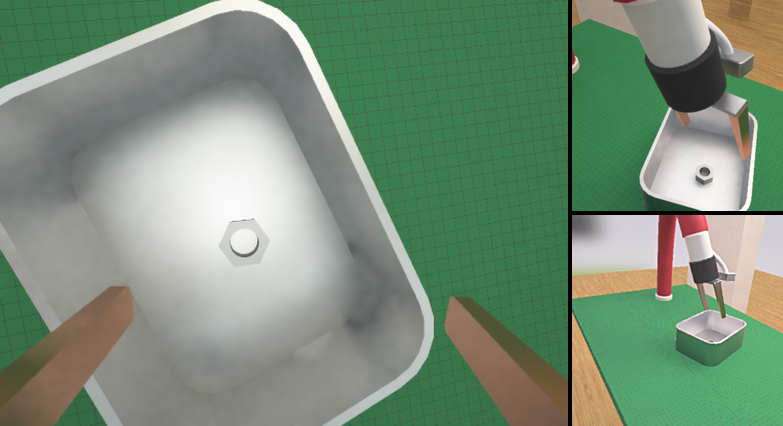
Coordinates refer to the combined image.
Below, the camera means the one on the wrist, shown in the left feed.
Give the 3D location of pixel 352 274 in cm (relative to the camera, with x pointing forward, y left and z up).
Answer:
(24.8, -5.6, -5.0)

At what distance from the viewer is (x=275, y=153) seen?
0.236 meters

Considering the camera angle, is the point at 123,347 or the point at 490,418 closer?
the point at 123,347

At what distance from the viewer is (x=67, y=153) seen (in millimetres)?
204

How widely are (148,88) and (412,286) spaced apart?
19.3 centimetres

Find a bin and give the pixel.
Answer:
[160, 205]

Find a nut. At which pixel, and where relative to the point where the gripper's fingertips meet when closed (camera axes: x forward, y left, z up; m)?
(244, 259), offset (0.113, 0.029, -0.001)

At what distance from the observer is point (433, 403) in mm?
265

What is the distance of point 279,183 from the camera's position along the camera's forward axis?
0.777ft

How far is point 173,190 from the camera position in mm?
225

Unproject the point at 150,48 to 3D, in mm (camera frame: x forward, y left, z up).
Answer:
(149, 66, 81)

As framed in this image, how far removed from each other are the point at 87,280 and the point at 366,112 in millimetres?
231

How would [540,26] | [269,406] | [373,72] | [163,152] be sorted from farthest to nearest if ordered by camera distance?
[540,26] > [373,72] > [163,152] > [269,406]

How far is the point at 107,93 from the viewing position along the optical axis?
169mm

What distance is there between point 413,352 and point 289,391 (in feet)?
0.278

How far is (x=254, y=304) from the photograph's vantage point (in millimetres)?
236

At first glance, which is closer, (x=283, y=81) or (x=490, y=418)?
(x=283, y=81)

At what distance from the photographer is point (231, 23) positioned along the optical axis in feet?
0.525

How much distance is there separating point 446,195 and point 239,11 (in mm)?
214
